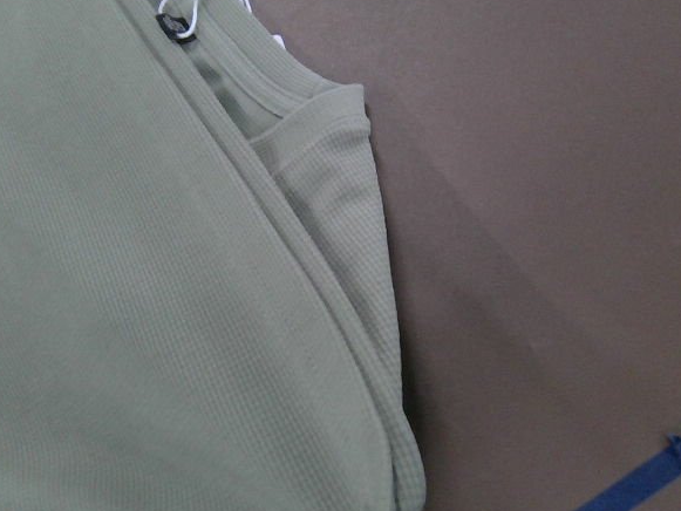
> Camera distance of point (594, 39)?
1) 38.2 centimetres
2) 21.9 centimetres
2
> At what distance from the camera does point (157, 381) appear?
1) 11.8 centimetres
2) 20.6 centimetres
2
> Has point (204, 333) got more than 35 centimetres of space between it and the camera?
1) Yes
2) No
2
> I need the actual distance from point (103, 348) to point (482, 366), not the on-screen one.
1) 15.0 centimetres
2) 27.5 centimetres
1
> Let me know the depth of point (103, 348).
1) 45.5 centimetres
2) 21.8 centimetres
2
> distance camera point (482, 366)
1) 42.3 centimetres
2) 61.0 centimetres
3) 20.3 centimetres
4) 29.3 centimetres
3
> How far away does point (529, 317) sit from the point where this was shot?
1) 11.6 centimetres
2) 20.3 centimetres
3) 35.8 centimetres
2
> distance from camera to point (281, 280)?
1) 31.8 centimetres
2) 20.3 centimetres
2
